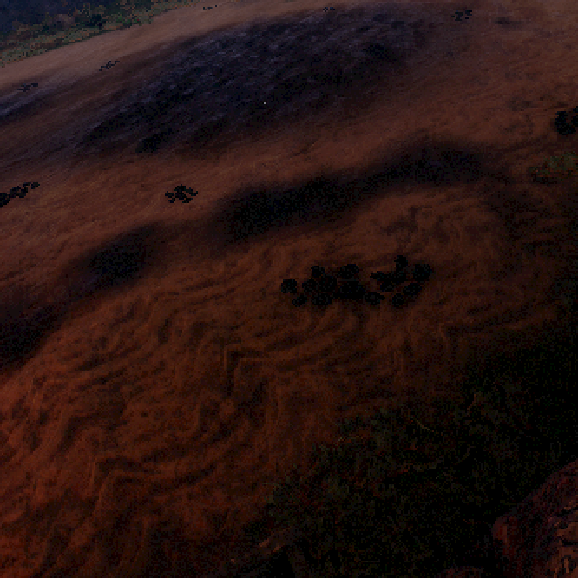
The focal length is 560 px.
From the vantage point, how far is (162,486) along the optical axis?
4671 millimetres

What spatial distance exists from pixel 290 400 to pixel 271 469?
616 millimetres

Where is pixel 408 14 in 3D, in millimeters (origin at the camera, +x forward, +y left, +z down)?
(12914, -3001, -6812)

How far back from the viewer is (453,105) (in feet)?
28.3

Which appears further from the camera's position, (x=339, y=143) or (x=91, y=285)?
(x=339, y=143)

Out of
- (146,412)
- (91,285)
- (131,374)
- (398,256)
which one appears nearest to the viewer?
(146,412)

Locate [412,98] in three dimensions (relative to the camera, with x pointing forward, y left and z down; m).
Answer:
(9.19, -2.12, -3.30)

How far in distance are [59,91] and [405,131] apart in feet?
34.9

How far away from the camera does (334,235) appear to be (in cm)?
657

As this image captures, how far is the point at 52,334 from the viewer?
617cm

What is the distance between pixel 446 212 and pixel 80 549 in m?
4.79

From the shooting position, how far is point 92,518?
4514mm

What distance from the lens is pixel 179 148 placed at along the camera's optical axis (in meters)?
9.65

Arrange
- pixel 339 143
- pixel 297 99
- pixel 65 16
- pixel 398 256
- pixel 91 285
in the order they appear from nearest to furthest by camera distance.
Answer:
pixel 398 256 → pixel 91 285 → pixel 339 143 → pixel 297 99 → pixel 65 16

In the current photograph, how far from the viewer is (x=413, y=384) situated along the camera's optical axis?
487 centimetres

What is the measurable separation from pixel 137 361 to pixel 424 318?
2.76 m

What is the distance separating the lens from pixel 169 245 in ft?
23.3

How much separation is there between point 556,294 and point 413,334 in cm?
135

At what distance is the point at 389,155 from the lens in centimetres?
782

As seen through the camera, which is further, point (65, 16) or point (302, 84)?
point (65, 16)

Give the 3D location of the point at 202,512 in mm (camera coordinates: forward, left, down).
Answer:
(4451, 647, 1592)

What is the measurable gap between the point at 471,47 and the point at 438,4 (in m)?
3.61
